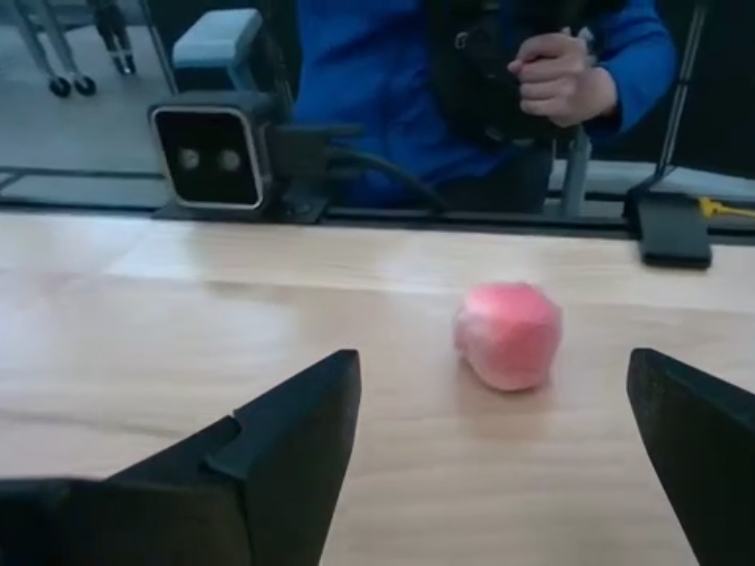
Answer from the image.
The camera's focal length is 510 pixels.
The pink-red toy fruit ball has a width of 1 inch.
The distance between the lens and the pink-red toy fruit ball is 5 inches.
